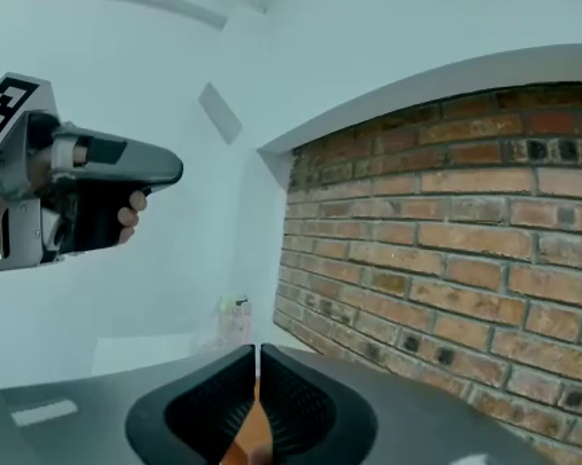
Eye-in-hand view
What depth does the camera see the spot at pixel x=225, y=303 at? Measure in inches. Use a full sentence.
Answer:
The estimated depth of the spot at pixel x=225, y=303 from the camera is 18.4 in.
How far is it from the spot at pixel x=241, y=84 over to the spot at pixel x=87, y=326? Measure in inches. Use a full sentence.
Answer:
A string stretched from the spot at pixel x=241, y=84 to the spot at pixel x=87, y=326 would measure 40.3 in.
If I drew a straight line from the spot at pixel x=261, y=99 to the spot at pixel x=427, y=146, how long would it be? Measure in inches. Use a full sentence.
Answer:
distance from the spot at pixel x=261, y=99 to the spot at pixel x=427, y=146 is roughly 23.4 in
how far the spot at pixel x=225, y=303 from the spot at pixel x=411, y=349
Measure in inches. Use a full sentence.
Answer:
The 3D distance between the spot at pixel x=225, y=303 and the spot at pixel x=411, y=349 comes to 17.8 in.
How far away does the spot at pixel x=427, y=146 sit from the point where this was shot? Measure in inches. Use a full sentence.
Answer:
The range from the camera to the spot at pixel x=427, y=146 is 16.4 in.
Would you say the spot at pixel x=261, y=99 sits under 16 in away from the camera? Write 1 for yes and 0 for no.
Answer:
0
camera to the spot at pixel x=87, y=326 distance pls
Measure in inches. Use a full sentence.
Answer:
The spot at pixel x=87, y=326 is at a depth of 16.2 in.
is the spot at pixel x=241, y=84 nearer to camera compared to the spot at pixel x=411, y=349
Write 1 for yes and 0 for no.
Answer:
0
